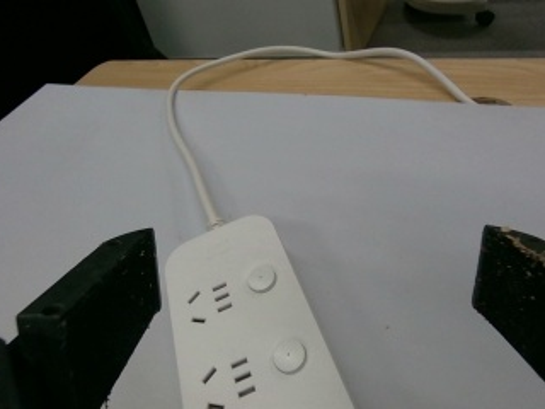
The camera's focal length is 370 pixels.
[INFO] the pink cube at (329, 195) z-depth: Not in view
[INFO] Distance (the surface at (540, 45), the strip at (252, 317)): 1631 mm
